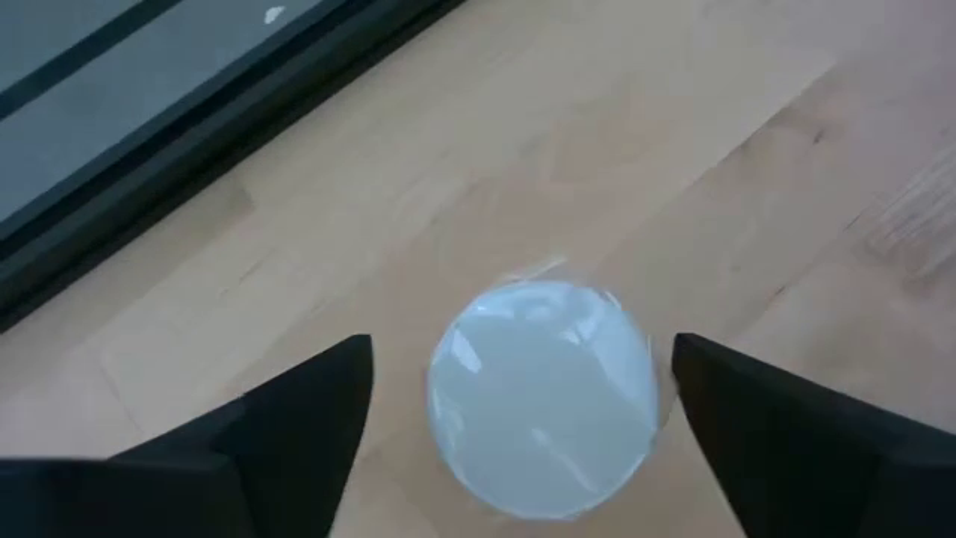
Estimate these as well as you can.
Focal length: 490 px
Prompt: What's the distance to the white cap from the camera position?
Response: 9.2 cm

